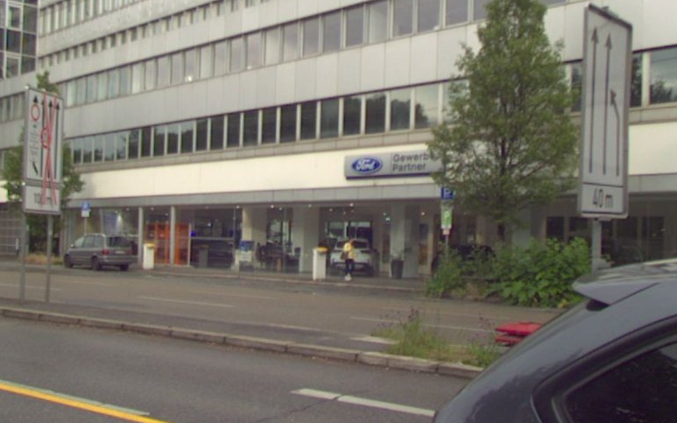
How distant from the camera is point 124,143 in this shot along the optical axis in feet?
163

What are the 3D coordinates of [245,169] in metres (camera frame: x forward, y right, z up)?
(39.03, -4.22, 1.84)

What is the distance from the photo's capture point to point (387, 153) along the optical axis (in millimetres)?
33191

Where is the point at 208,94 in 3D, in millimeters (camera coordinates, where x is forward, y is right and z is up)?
(41253, -6215, 5456)

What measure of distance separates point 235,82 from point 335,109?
4.79 meters

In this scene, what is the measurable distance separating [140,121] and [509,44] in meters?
25.2

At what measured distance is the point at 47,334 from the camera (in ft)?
38.4

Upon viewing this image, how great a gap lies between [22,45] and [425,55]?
40.3 m

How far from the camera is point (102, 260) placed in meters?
40.6

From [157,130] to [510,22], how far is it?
2370cm

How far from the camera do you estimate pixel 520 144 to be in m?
29.1

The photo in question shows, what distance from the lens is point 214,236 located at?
60.8 metres

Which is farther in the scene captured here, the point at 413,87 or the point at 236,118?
the point at 236,118

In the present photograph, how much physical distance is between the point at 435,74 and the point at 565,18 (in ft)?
17.0

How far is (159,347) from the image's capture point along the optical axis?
10.6 meters

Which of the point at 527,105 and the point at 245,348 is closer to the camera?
the point at 245,348

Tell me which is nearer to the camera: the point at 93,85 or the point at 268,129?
the point at 268,129

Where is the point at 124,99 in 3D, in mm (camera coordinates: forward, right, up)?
(47072, -11790, 5999)

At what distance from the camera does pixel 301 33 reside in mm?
37271

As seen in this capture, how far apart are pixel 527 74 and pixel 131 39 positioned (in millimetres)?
35043

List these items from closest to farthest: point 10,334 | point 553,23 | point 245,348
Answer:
point 245,348, point 10,334, point 553,23

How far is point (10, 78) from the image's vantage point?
63.2 meters

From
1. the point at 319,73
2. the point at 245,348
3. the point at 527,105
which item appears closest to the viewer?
the point at 245,348
